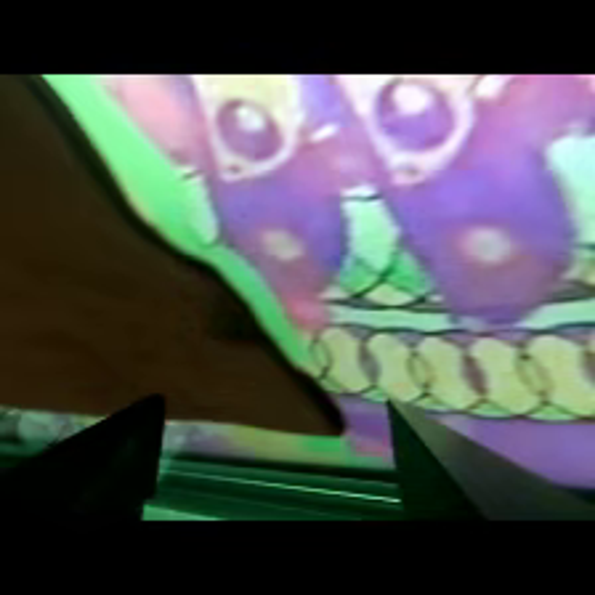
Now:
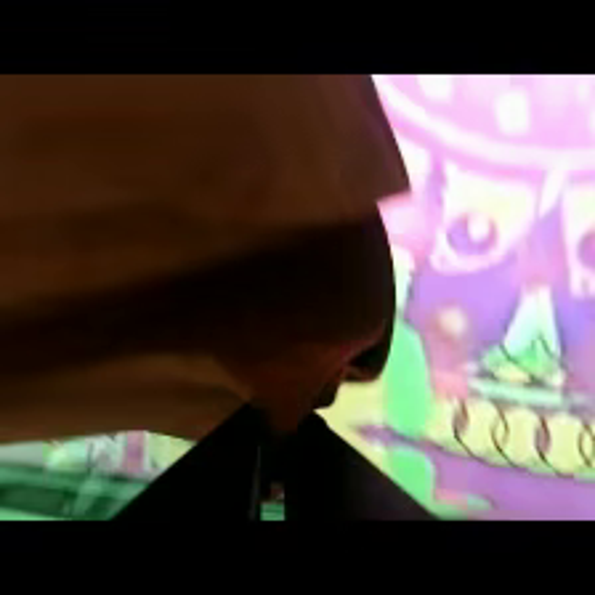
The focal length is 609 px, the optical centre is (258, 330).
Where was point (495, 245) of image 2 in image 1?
[288, 128]
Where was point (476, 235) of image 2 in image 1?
[260, 117]
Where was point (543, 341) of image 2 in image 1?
[399, 255]
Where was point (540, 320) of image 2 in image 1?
[384, 226]
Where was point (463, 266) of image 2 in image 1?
[265, 166]
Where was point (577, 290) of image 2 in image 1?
[413, 177]
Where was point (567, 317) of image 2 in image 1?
[415, 217]
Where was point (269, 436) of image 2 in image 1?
on the gripper
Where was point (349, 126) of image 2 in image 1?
out of view
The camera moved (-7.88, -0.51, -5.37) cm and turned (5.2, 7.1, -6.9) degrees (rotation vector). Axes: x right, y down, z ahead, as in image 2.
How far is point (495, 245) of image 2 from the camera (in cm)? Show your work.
Match in image 1: (288, 128)
Lens distortion: small
Without the rotation = (288, 128) rotated by (-5.2, -7.1, 6.9) degrees = (233, 188)
Disparity in x = 233 - 495 = -262 px
Pixels from centre = 233 - 258 = -25 px
Depth = (focal length * move right - pixels from centre * move ahead) / disparity = (609 * (-7.88) - (-25) * (-5.37)) / (-262) = (-4798.92 - 134.25) / (-262) = -4933.17 / (-262) = 18.8 cm
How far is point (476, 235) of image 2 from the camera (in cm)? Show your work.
Match in image 1: (260, 117)
Lens distortion: small
Without the rotation = (260, 117) rotated by (-5.2, -7.1, 6.9) degrees = (207, 174)
Disparity in x = 207 - 476 = -269 px
Pixels from centre = 207 - 258 = -51 px
Depth = (focal length * move right - pixels from centre * move ahead) / disparity = (609 * (-7.88) - (-51) * (-5.37)) / (-269) = (-4798.92 - 273.87) / (-269) = -5072.79 / (-269) = 18.9 cm
